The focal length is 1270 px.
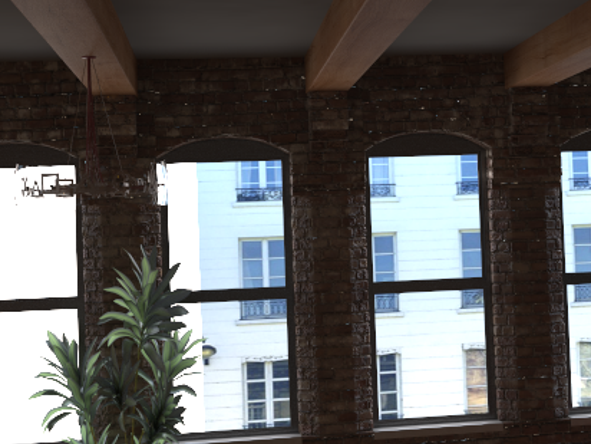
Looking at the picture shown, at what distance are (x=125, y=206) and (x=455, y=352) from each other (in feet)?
10.3

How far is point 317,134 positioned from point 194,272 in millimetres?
1350

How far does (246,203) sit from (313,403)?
4.98 feet

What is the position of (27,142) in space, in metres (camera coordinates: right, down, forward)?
(-1.84, -0.55, 9.05)

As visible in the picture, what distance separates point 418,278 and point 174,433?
2196mm

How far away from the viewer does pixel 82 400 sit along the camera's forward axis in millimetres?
8503

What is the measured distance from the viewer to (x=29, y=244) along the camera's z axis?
30.4 feet

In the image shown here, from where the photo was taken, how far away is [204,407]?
9.29 meters

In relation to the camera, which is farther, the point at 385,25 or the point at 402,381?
the point at 402,381

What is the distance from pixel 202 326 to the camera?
9299 millimetres

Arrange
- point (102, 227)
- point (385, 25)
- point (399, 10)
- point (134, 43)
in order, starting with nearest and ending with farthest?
point (399, 10) → point (385, 25) → point (134, 43) → point (102, 227)

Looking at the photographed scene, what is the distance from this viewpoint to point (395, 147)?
369 inches

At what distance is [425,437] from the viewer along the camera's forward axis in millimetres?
9220

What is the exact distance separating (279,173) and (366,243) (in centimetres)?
82

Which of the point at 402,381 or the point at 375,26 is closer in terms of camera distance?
the point at 375,26

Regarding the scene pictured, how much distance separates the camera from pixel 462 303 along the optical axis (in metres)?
9.41

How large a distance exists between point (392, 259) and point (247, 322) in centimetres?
115

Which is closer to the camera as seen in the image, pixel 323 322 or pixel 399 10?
pixel 399 10

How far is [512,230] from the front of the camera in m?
9.27

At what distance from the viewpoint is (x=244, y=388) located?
9.31 m

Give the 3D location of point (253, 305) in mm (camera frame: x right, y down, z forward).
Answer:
(-297, 599, 9320)

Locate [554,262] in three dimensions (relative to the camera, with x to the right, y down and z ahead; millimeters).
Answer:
(1923, 302, 9330)

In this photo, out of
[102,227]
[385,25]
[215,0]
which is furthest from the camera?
[102,227]
